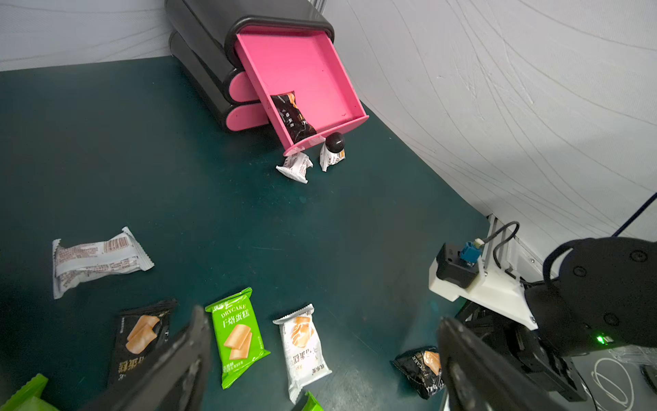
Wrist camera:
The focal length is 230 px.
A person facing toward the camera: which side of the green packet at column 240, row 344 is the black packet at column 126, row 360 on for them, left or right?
Right.
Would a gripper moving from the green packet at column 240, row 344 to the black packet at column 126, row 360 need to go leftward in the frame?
Yes.
